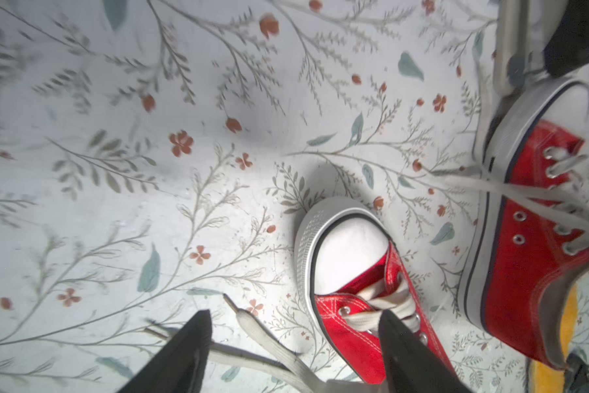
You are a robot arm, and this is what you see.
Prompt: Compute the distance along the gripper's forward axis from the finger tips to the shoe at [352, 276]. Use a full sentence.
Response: For the fingertips to be even with the shoe at [352, 276], the arm must advance 5.6 centimetres.

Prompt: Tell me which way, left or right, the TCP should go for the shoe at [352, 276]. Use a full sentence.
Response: Compared with the jaws, the shoe at [352, 276] is off to the right.

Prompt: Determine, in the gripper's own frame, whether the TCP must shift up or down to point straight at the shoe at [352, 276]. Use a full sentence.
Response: To aim directly at the shoe at [352, 276], the end effector must shift, in its own frame, down.

